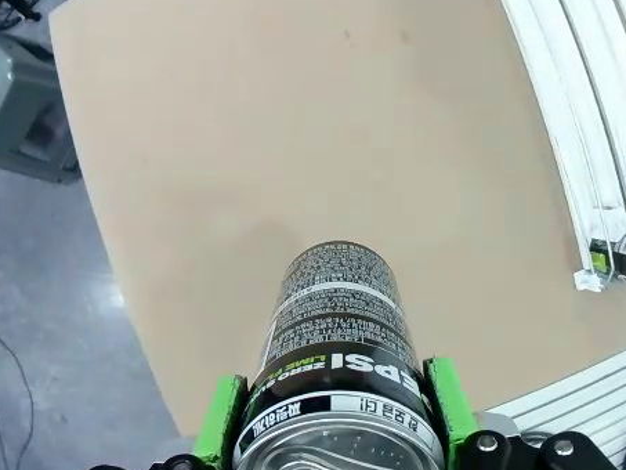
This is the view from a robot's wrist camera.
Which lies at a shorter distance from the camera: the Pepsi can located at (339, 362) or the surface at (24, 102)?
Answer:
The Pepsi can located at (339, 362)
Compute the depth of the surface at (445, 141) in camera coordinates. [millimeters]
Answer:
Around 486 millimeters
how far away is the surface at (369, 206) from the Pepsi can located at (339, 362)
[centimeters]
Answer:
Around 38.1 centimeters
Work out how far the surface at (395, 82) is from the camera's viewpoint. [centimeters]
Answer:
Around 48.4 centimeters
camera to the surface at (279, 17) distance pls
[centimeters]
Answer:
Around 48.4 centimeters
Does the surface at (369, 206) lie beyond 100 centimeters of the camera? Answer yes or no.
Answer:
No
